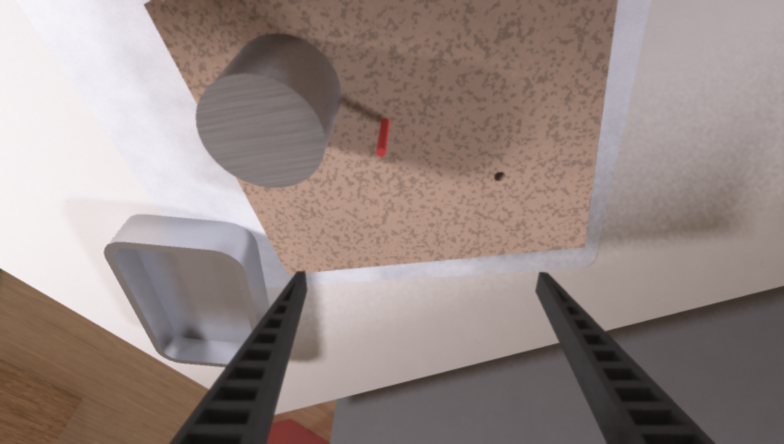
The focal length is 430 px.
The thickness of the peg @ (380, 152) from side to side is 0.5 centimeters.
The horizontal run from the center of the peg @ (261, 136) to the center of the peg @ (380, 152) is 5.2 centimeters.
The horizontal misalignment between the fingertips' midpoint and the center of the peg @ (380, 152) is 3.0 centimeters.
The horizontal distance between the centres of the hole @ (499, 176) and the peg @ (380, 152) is 7.2 centimeters.
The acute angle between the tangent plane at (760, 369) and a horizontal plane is 90 deg.
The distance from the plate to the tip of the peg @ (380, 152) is 3.0 centimeters.
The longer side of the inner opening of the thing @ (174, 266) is 17.4 centimeters.
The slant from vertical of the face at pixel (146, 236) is 0 deg.
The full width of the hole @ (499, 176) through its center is 0.6 centimeters.
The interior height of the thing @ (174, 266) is 2.7 centimeters.
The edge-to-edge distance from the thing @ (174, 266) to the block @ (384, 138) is 5.9 centimeters.
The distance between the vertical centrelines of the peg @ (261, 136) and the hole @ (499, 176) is 12.4 centimeters.
